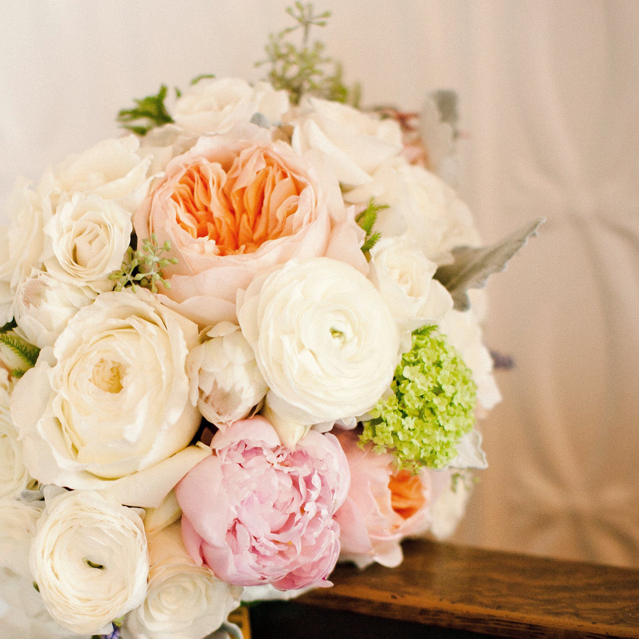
The real-world width of the pink peony at column 265, row 507 is close to 65 mm.
Along the camera's viewing axis, the pink peony at column 265, row 507 is 394 mm out.
Edge to edge, the white ranunculus at column 109, row 393 spans 79 mm.
